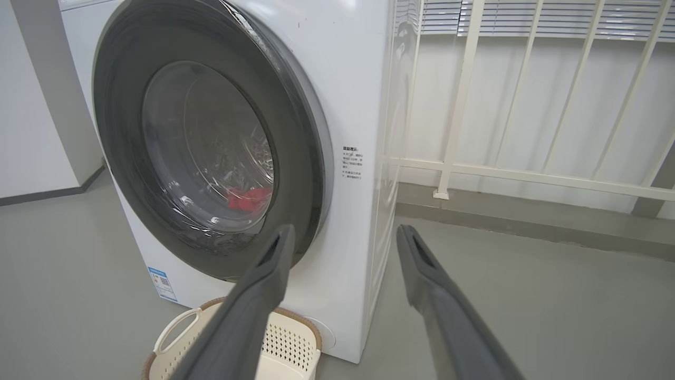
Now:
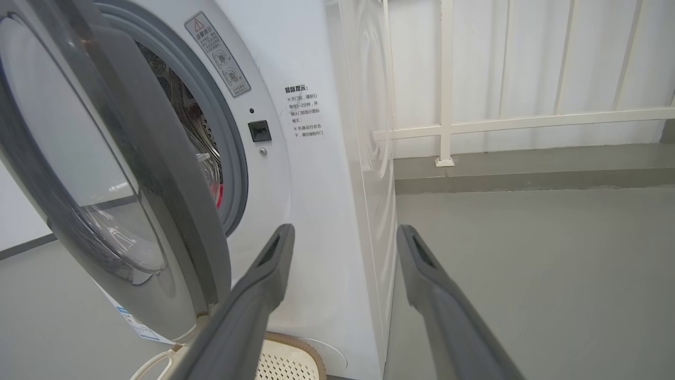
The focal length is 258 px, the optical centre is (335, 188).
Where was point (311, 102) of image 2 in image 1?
[358, 159]
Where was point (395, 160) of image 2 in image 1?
[399, 184]
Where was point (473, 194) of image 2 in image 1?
[460, 228]
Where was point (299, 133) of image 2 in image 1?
[345, 175]
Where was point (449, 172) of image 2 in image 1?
[443, 204]
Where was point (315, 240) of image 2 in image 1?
[336, 245]
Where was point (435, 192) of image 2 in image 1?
[427, 219]
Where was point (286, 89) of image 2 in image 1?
[344, 148]
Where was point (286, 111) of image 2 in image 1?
[340, 160]
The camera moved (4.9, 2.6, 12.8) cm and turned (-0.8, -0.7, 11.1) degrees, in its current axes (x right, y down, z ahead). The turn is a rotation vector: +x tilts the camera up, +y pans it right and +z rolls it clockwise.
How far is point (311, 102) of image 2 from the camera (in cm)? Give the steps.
In image 1: (358, 159)
Lens distortion: small
With the camera's turn undone = (358, 159) rotated by (0.8, 0.7, -11.1) degrees = (355, 151)
Parallax in y = 151 - 102 = 49 px
Pixels from centre = 151 - 188 = -37 px
Depth = (focal length × move down - pixels from centre × move ahead) / parallax = (258 × 2.6 - (-37) × 12.8) / 49 = (670.8 - (-473.6)) / 49 = 1144.4 / 49 = 23.4 cm
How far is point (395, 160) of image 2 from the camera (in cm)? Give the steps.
In image 1: (399, 184)
Lens distortion: small
With the camera's turn undone = (399, 184) rotated by (0.8, 0.7, -11.1) degrees = (400, 168)
Parallax in y = 168 - 160 = 8 px, too small to triangulate
Depth by eye ≈ 117.7 cm
